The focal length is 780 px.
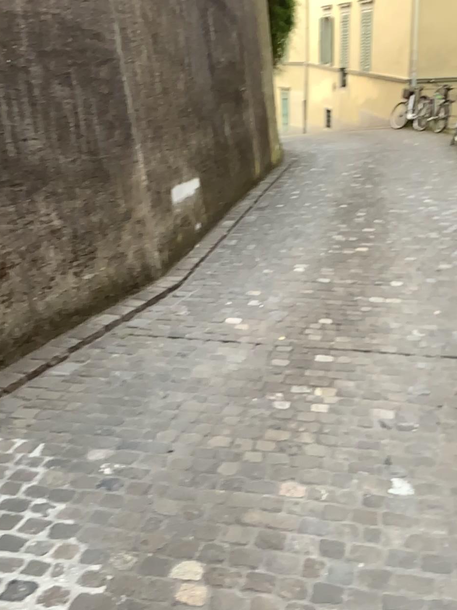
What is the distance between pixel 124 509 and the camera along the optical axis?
262 centimetres

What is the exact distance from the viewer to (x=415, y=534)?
2462 millimetres

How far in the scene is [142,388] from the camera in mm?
3625

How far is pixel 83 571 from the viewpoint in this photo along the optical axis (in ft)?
7.51

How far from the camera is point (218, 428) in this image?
320 centimetres

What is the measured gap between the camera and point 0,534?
2469 millimetres

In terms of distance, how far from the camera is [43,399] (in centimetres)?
352

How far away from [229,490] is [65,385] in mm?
1255

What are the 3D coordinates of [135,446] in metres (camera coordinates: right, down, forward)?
(-0.37, 0.56, 3.06)

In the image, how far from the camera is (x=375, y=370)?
378cm

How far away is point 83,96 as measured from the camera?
4.56 metres

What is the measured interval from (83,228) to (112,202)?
0.39 m

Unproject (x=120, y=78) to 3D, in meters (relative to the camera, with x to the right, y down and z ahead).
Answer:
(-0.68, -1.42, 5.00)

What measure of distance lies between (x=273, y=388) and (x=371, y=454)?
0.72 m

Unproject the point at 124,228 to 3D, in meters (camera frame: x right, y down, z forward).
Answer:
(-0.66, -0.49, 4.99)
